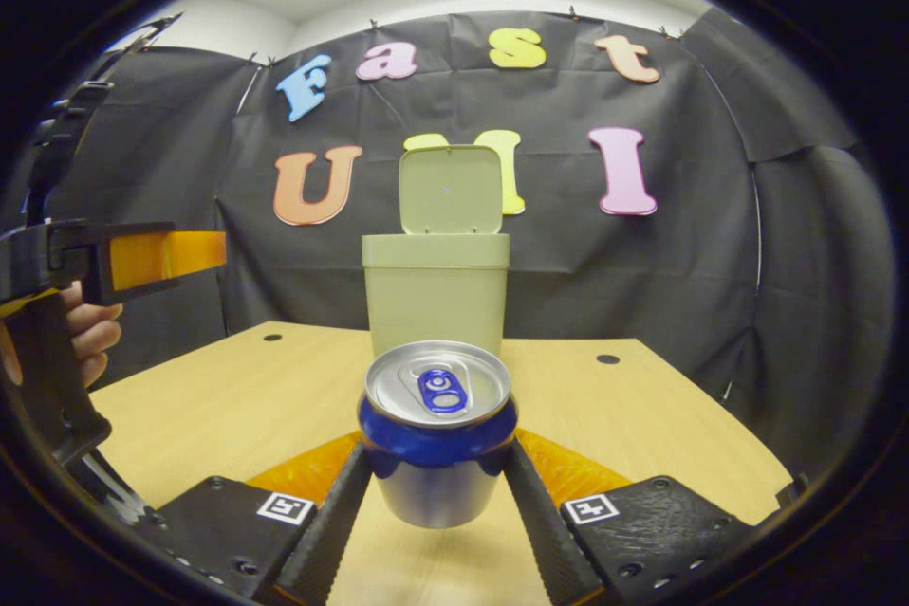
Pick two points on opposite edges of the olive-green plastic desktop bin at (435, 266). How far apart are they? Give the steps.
Real size ≈ 18.9 cm
Edges: (361, 250), (509, 249)
Size in the image = √((509 − 361)² + (250 − 249)²) = 148 px
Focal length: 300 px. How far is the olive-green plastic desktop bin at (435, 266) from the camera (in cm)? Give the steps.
Distance from the camera = focal length × real size / size in the image = 300 × 18.9 / 148 = 38.3 cm
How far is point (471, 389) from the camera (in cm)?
10.7
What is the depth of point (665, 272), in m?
0.675
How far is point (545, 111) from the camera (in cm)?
69.7
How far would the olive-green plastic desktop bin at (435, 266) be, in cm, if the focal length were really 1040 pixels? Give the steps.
Distance from the camera = focal length × real size / size in the image = 1040 × 18.9 / 148 = 132.8 cm
